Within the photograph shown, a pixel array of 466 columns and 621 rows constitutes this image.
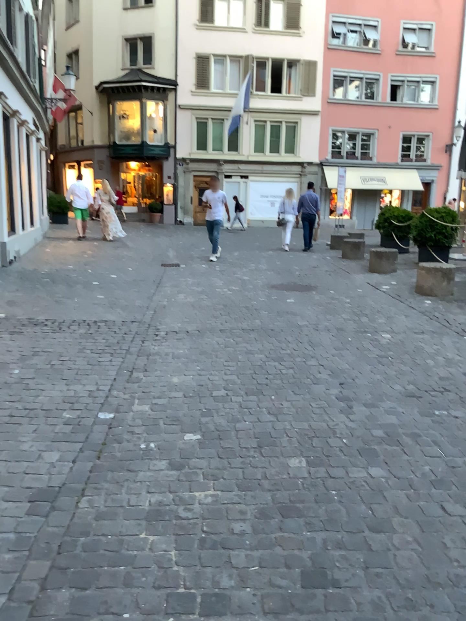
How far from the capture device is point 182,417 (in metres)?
3.06

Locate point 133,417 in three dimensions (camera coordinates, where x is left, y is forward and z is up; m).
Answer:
(0.58, 3.05, -0.67)

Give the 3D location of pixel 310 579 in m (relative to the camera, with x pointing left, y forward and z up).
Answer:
(-0.27, 1.75, -0.94)

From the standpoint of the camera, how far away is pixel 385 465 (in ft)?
8.24

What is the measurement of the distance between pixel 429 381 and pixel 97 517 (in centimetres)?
259

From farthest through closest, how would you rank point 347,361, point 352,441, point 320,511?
point 347,361
point 352,441
point 320,511

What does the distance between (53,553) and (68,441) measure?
882mm

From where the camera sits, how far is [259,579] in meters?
1.75

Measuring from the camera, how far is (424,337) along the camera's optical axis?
16.3 ft

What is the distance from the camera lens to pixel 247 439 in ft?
9.12

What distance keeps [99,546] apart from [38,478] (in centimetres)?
61

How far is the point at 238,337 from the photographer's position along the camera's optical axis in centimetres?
475

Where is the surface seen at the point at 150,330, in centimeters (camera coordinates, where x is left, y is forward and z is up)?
(78, 492, -25)

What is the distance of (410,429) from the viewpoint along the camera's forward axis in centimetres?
292

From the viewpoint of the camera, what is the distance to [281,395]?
11.1 ft

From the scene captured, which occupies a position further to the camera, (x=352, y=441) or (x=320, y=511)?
(x=352, y=441)

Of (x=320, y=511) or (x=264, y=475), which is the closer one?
(x=320, y=511)

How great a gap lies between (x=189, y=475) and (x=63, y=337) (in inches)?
103

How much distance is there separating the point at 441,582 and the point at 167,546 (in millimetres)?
965

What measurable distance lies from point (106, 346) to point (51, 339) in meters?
0.55

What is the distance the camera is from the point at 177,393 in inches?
135

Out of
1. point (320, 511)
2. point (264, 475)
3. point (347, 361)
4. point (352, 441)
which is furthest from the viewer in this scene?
point (347, 361)
